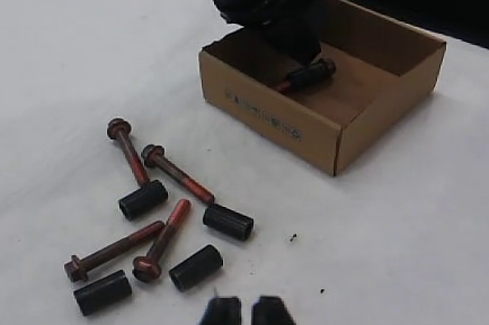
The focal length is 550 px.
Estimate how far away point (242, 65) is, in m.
0.505
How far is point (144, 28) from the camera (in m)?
0.584
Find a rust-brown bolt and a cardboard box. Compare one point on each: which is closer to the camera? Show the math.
Rust-brown bolt: pixel (77, 270), depth ~ 36.1 cm
Cardboard box: pixel (388, 60), depth ~ 51.8 cm
Compare the depths: 36.1 < 51.8
Closer to the camera: rust-brown bolt
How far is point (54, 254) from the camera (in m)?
0.387
